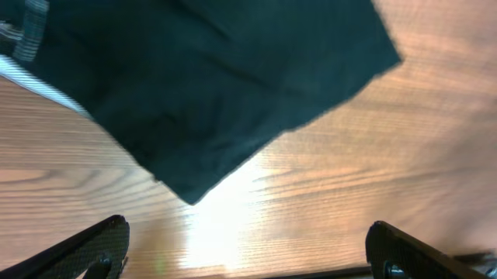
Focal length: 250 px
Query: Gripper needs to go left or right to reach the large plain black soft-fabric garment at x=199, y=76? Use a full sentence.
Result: Horizontally, the large plain black soft-fabric garment at x=199, y=76 is offset from the gripper to the left.
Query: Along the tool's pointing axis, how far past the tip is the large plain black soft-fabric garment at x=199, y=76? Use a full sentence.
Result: Counting only the direction the gripper points, the large plain black soft-fabric garment at x=199, y=76 is ahead of the jaw tips by 16.0 centimeters.
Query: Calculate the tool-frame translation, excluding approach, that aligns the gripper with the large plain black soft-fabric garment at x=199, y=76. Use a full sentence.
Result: To line the gripper up with the large plain black soft-fabric garment at x=199, y=76 in its own frame, it should move 4.5 centimeters to the left and 2.4 centimeters up.
